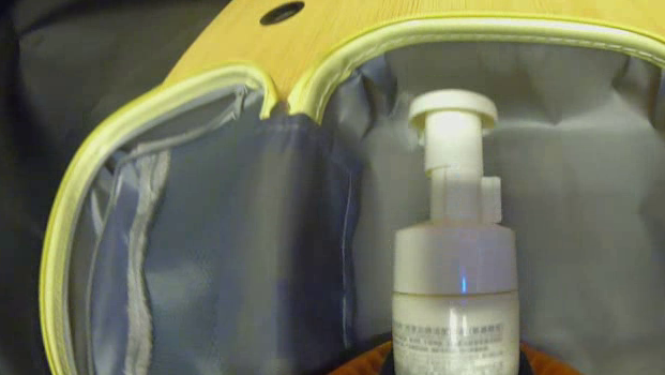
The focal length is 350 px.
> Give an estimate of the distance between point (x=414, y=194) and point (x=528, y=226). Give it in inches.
About 2.4 in.
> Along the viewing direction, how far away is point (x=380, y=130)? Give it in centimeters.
Approximately 19.6 cm.
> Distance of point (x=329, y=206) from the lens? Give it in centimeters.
It's about 15.8 cm away.
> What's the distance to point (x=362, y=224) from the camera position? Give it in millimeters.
About 171 mm.
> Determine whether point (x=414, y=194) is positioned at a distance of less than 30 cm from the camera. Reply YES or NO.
YES
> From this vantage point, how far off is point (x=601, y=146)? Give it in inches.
5.7 in from the camera.
